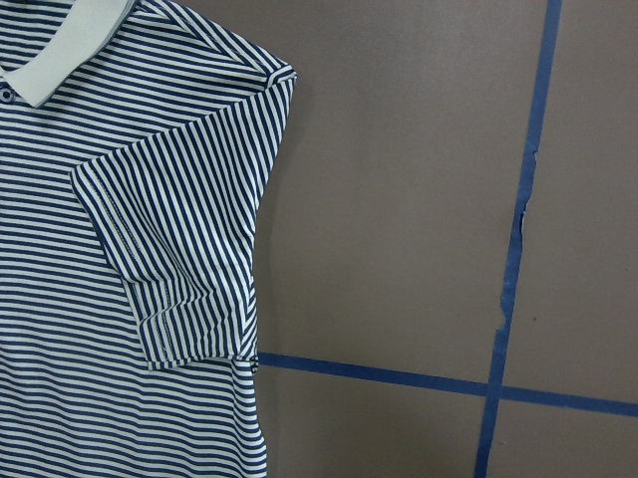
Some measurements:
### Tell me how far into the scene the surface at (30, 36) sits, measured from the camera. Measure in cm. No need to be exact. Don't use digits.
thirty-four centimetres

### From where this photo was taken, how far away is the surface at (380, 369) in cm? No need to be exact. Don't use digits.
thirty-four centimetres

### Work out how far the surface at (445, 119) is from the camera's viewpoint. Measure in cm. No need to be exact. Don't use digits.
thirty-three centimetres

### 65 centimetres: is the surface at (88, 402) farther than that from the camera? Yes or no?
no

### Tell me the distance from the viewpoint to the surface at (577, 432). Measure in cm. No need to be exact. Don't use digits.
thirty-four centimetres

